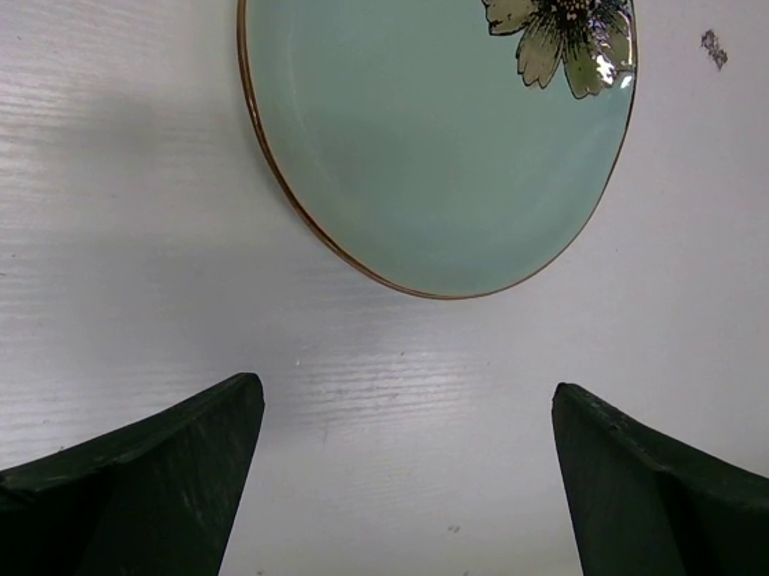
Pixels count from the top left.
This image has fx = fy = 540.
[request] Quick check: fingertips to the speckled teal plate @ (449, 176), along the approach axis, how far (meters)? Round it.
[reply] 0.14m
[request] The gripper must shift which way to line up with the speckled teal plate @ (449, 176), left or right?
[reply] Right
